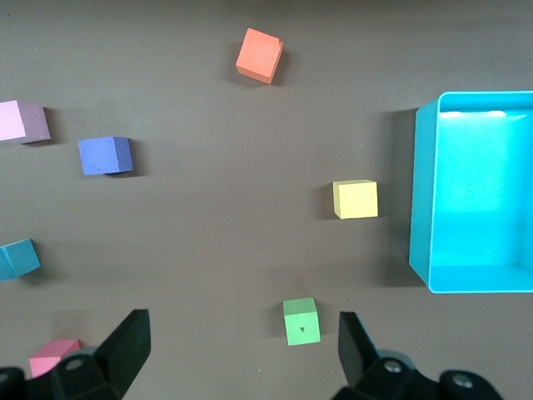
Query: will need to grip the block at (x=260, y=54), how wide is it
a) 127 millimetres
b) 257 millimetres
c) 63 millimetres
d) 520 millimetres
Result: c
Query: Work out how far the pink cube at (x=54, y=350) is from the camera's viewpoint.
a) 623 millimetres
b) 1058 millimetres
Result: a
